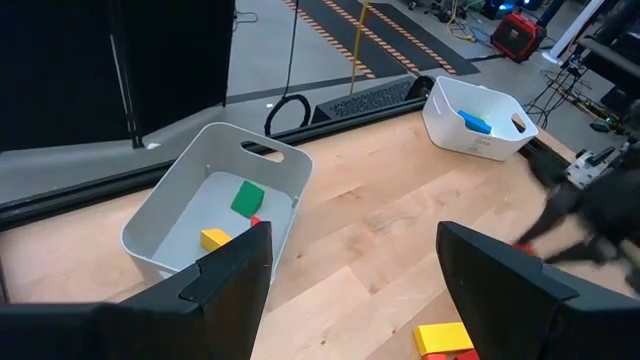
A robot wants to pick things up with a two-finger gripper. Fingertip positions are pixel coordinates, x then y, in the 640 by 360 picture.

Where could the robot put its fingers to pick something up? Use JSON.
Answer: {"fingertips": [[157, 171], [200, 191]]}

